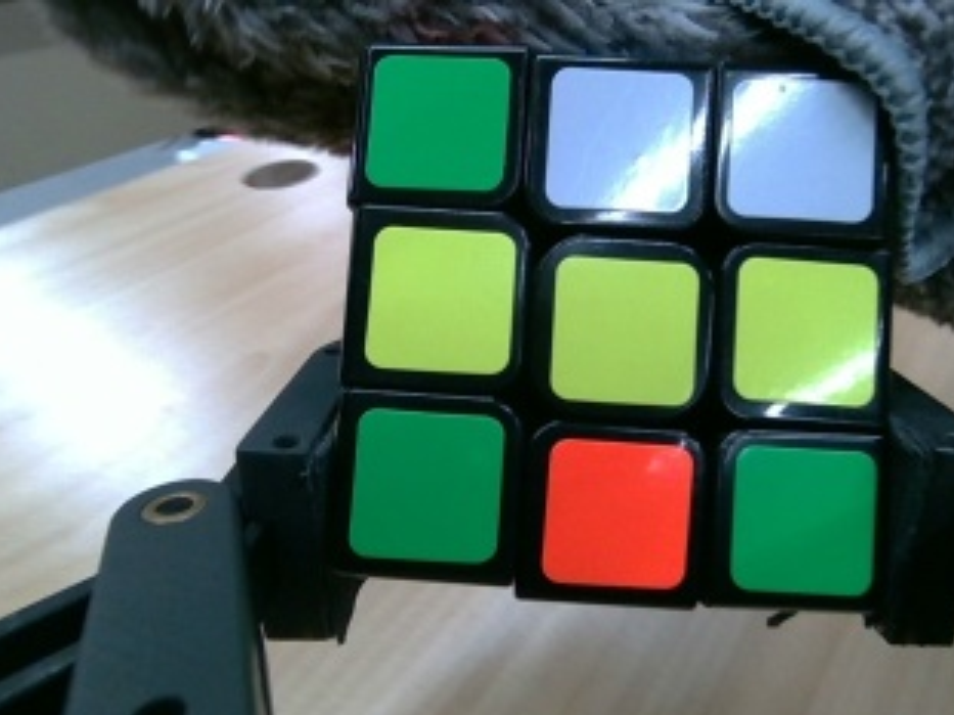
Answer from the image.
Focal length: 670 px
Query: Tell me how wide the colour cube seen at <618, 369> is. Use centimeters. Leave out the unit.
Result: 6.2
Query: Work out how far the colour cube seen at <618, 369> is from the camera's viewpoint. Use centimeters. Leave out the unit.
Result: 7.6
